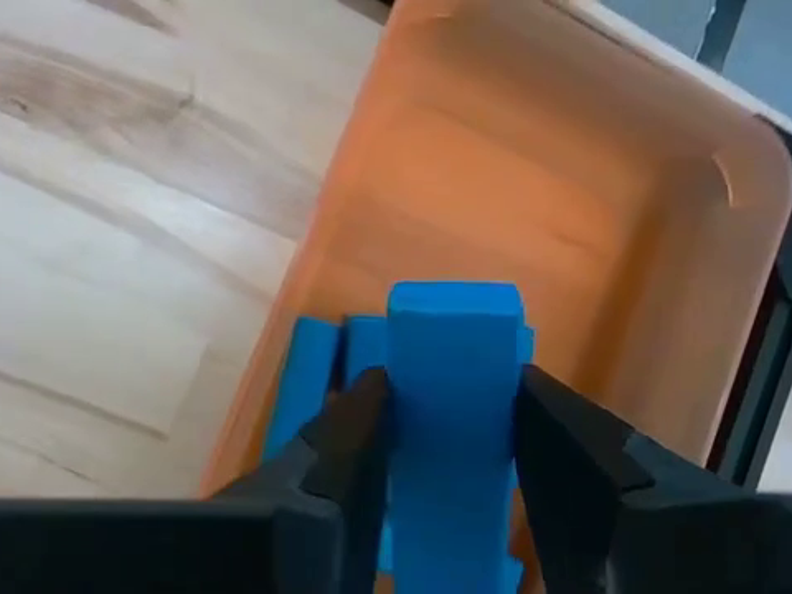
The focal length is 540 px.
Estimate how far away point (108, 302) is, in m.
0.179
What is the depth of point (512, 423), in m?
0.098
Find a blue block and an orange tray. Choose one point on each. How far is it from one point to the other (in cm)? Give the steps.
Blue block: pixel (454, 396), depth ≈ 9.9 cm
Orange tray: pixel (581, 182), depth ≈ 21.6 cm
Offset in the image plane ≈ 9.2 cm
Depth offset = 21.6 − 9.9 = 11.7 cm
Straight-line distance = √(offset in the image plane² + depth offset²) = √(9.2² + 11.7²) = 14.9 cm
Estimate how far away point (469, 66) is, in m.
0.198
